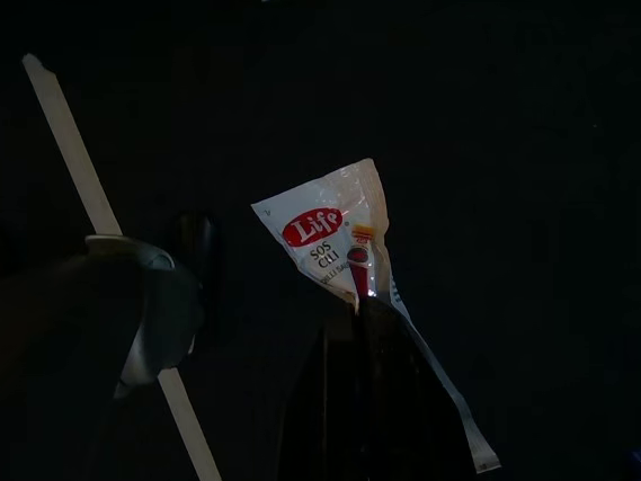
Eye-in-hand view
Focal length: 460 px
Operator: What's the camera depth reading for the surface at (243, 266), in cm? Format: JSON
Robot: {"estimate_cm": 61.4}
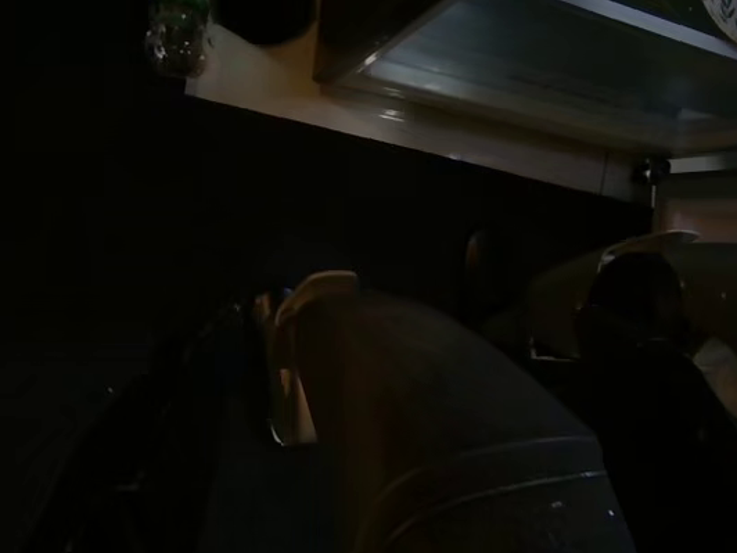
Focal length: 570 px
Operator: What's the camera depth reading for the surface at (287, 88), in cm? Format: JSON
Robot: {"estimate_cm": 57.3}
